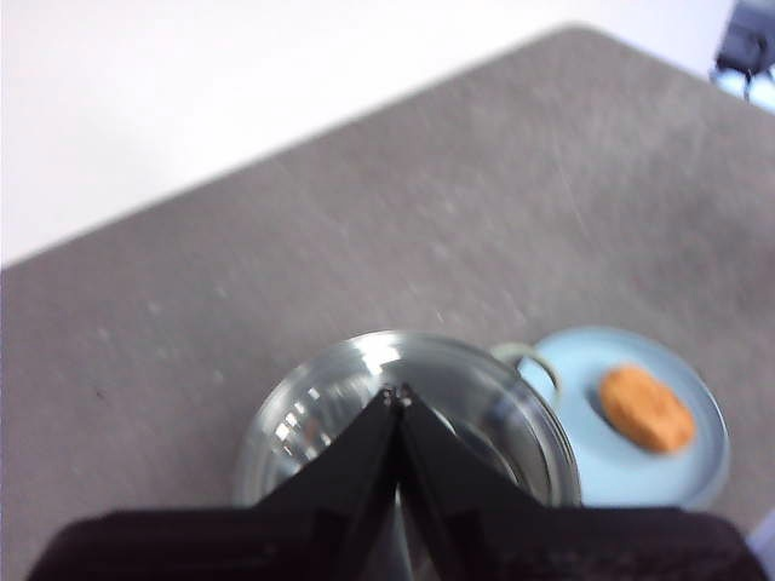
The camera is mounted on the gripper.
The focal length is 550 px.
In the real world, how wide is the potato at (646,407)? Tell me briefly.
The potato at (646,407): about 2.6 inches.
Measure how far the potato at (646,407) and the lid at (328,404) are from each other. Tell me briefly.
Approximately 11.6 inches.
